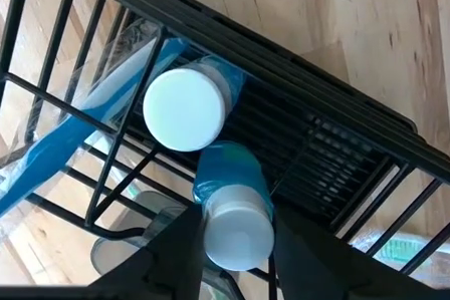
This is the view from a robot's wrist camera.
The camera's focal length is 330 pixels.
**How much left-right adjustment before the fingers are lined up with the blue toothbrush near <55, 158>?
A. right: 5.7 centimetres
B. left: 5.7 centimetres**
B.

**In this picture, how far from the camera is the blue toothbrush near <55, 158>?
A. 15.6 centimetres
B. 24.3 centimetres
C. 6.4 centimetres
D. 10.0 centimetres**
D.

